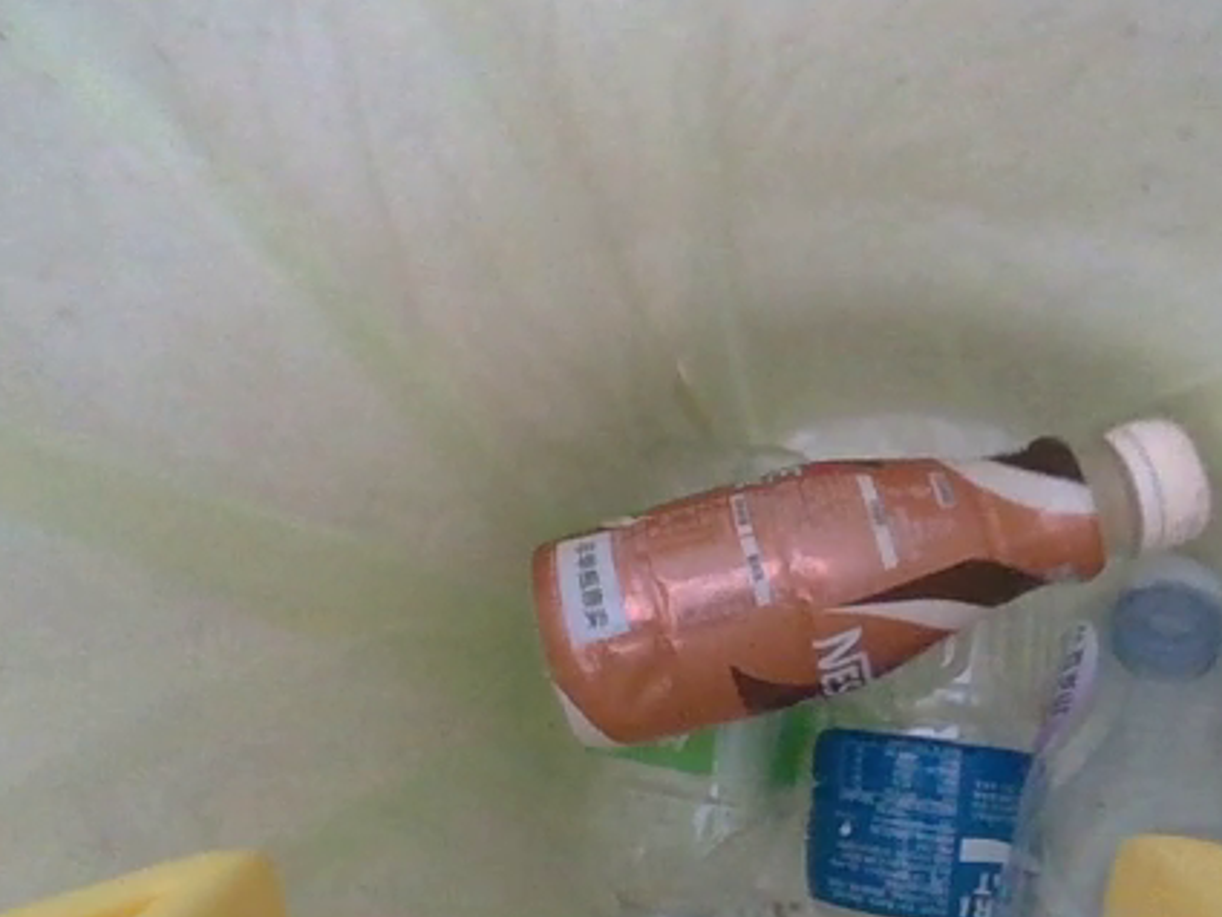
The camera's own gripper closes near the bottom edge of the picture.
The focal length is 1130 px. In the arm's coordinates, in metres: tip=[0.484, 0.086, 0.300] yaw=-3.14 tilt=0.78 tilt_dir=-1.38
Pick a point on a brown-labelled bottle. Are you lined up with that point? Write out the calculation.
Brown-labelled bottle: pixel (822, 586)
Spot straight below the gripper: (844, 856)
Offset right in the image ≈ 0.003 m
Offset up in the image ≈ 0.056 m
Image right, in the arm's axes = (cos(yaw), sin(yaw)) = (cos(-3.14), sin(-3.14)) = (-1.000, -0.002)
Image up, in the arm's axes = (-sin(yaw), cos(yaw)) = (0.002, -1.000)
Move = offset right * image right + offset up * image up = 0.003 * (-1.000, -0.002) + 0.056 * (0.002, -1.000) = (-0.003, -0.056) m
Target = tip + move = (0.484, 0.086) + (-0.003, -0.056) = (0.481, 0.030) m
Length of the move = sqrt((-0.003)^2 + (-0.056)^2) = 0.056 m
Lined up (within 0.02 m)? 0.056 >= 0.02, so no
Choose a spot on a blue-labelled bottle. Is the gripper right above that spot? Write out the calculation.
Blue-labelled bottle: pixel (923, 831)
Spot straight below the gripper: (844, 856)
Offset right in the image ≈ 0.021 m
Offset up in the image ≈ 0.006 m
Image right, in the arm's axes = (cos(yaw), sin(yaw)) = (cos(-3.14), sin(-3.14)) = (-1.000, -0.002)
Image up, in the arm's axes = (-sin(yaw), cos(yaw)) = (0.002, -1.000)
Move = offset right * image right + offset up * image up = 0.021 * (-1.000, -0.002) + 0.006 * (0.002, -1.000) = (-0.021, -0.006) m
Target = tip + move = (0.484, 0.086) + (-0.021, -0.006) = (0.463, 0.080) m
Length of the move = sqrt((-0.021)^2 + (-0.006)^2) = 0.022 m
Lined up (within 0.02 m)? 0.022 >= 0.02, so no
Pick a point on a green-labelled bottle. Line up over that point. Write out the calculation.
Green-labelled bottle: pixel (672, 831)
Spot straight below the gripper: (844, 856)
Offset right in the image ≈ -0.050 m
Offset up in the image ≈ 0.007 m
Image right, in the arm's axes = (cos(yaw), sin(yaw)) = (cos(-3.14), sin(-3.14)) = (-1.000, -0.002)
Image up, in the arm's axes = (-sin(yaw), cos(yaw)) = (0.002, -1.000)
Move = offset right * image right + offset up * image up = -0.050 * (-1.000, -0.002) + 0.007 * (0.002, -1.000) = (0.050, -0.007) m
Target = tip + move = (0.484, 0.086) + (0.050, -0.007) = (0.534, 0.079) m
Length of the move = sqrt(0.050^2 + (-0.007)^2) = 0.050 m
Lined up to begin with (within 0.02 m)? 0.050 >= 0.02, so no
